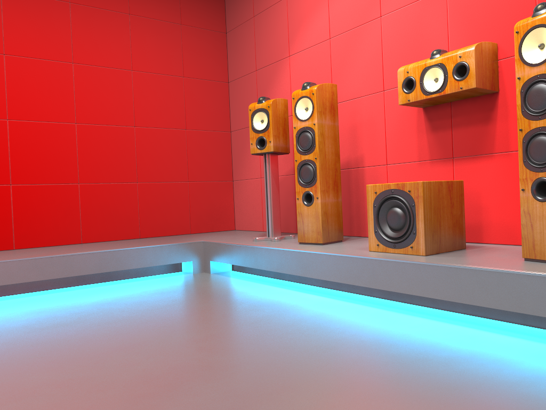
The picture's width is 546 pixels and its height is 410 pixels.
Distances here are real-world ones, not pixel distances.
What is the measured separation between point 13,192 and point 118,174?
32.8 inches

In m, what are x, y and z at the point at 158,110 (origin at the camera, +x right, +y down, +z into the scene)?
(-1.05, -0.87, 4.36)

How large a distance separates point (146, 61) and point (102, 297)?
2339 mm

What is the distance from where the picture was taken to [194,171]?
15.0ft

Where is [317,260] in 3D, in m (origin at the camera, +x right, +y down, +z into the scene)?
(0.25, 0.31, 2.63)

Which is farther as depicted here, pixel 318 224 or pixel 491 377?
pixel 318 224

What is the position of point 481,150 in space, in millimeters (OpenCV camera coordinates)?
(1172, -308, 2661)

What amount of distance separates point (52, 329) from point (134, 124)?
2423 mm

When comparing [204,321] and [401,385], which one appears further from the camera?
[204,321]

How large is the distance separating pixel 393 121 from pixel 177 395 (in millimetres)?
2351

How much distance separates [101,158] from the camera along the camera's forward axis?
159 inches

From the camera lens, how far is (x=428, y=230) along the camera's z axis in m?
2.29

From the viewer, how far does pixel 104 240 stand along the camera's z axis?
4052 millimetres

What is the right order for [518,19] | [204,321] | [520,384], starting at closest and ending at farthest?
1. [520,384]
2. [204,321]
3. [518,19]

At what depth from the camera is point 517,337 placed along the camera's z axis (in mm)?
1774

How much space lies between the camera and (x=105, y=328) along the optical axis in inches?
85.4

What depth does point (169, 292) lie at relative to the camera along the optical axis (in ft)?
9.73

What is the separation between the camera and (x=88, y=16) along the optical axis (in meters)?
4.00

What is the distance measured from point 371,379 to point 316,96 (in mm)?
1956

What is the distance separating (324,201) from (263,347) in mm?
1390

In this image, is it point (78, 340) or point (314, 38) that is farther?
point (314, 38)

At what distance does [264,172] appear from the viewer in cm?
348

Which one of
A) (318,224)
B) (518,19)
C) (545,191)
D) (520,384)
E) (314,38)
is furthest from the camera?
(314,38)
